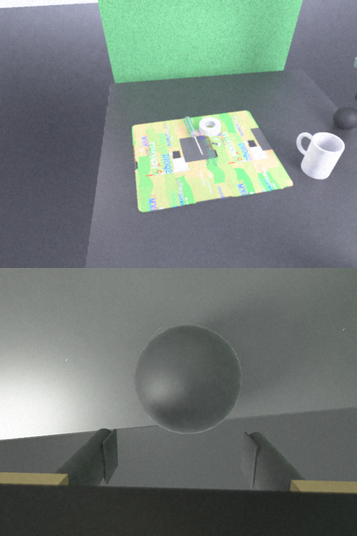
Q1. Figure out whether the ball @ (188, 379) or the point at (30, 355) is nearer the camera.
A1. The ball @ (188, 379)

Q2. Figure out whether the point at (321, 468) or the point at (148, 332) is nearer the camera.
A2. The point at (148, 332)

Q3. Figure out whether the point at (136, 366) or the point at (195, 268) is nearer the camera.
A3. The point at (136, 366)

Q4. Figure out whether the point at (276, 320) or the point at (350, 471) is nearer the camera.
A4. The point at (276, 320)

Q5. Tell me the distance between the point at (350, 471) and the ball @ (188, 379).
A5. Around 1.366 metres

Q6. For the log: distance between the point at (276, 320) and the point at (195, 268)?
A6. Around 0.069 metres

